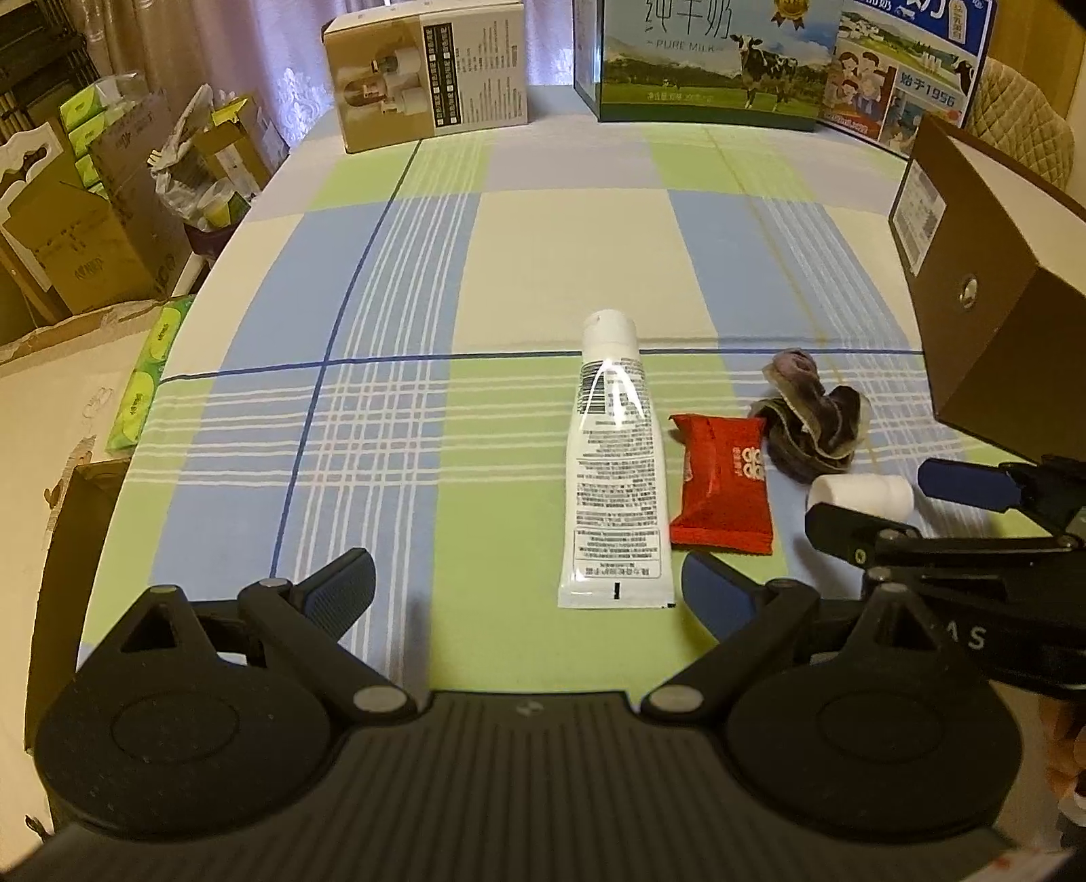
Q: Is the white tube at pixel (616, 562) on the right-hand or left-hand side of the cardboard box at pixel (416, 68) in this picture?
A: right
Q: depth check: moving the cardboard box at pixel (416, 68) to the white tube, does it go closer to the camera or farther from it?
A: closer
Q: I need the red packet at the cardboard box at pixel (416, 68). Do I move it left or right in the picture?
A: left
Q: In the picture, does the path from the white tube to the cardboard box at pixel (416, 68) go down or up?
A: up
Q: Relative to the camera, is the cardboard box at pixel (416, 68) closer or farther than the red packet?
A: farther
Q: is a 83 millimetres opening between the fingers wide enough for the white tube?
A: yep
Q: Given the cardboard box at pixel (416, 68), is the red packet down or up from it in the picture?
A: down
